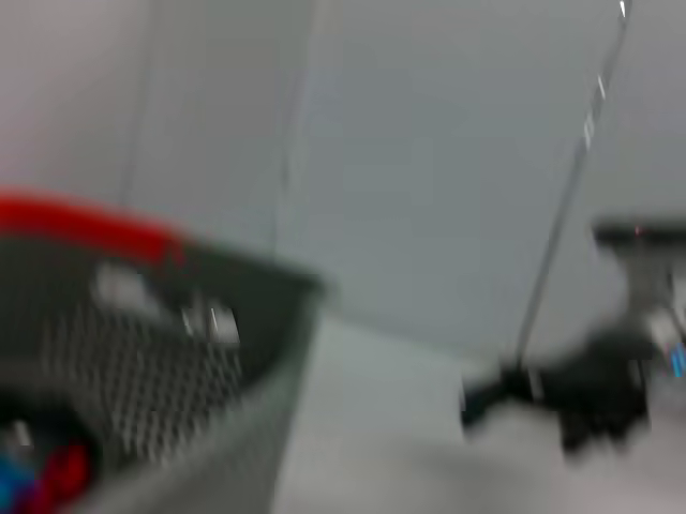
What's the distance from my viewpoint to the spot at pixel (160, 407)? Answer: Roughly 43.7 cm.
What distance separates the spot at pixel (333, 359) from the camera? Answer: Roughly 86.4 cm.
What's the depth of the spot at pixel (334, 72) in this frame? Answer: Roughly 94.5 cm.
For this image, determine the depth of the spot at pixel (244, 129). Answer: Roughly 79.3 cm.
How far is the spot at pixel (549, 453) from where the picture was taken? Answer: Roughly 71.1 cm.
I'd like the distance from the camera to the spot at pixel (607, 180). Answer: Roughly 84.9 cm.
In this picture, how far from the camera is the spot at pixel (492, 222)? Answer: Roughly 90.1 cm.
Distance of the spot at pixel (492, 222) relative to the spot at pixel (244, 129)? Answer: Roughly 35.9 cm.
